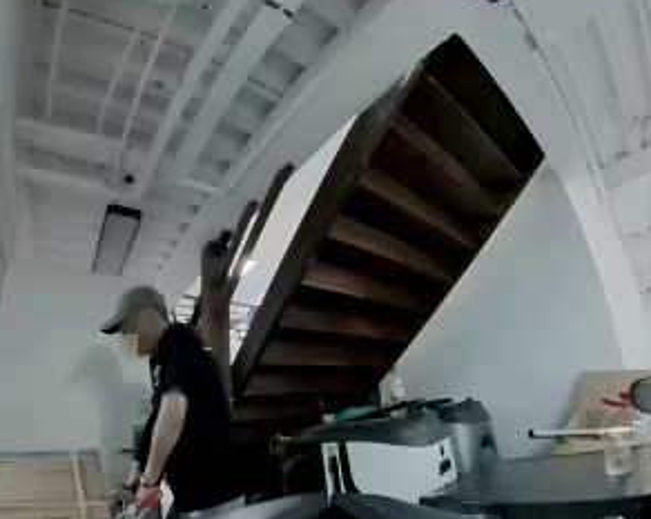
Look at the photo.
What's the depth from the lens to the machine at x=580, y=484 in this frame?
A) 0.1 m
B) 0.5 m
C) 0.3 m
B)
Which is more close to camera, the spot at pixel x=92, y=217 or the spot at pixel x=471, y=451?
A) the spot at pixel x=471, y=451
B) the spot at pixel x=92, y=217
A)
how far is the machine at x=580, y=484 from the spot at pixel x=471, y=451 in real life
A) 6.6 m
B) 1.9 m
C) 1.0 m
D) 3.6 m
C)
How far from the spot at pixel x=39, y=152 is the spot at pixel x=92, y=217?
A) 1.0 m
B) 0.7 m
B)
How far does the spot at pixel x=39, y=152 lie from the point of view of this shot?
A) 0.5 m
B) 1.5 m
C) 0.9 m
B)
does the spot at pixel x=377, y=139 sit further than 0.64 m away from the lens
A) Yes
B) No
A)
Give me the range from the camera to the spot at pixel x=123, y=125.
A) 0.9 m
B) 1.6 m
B)
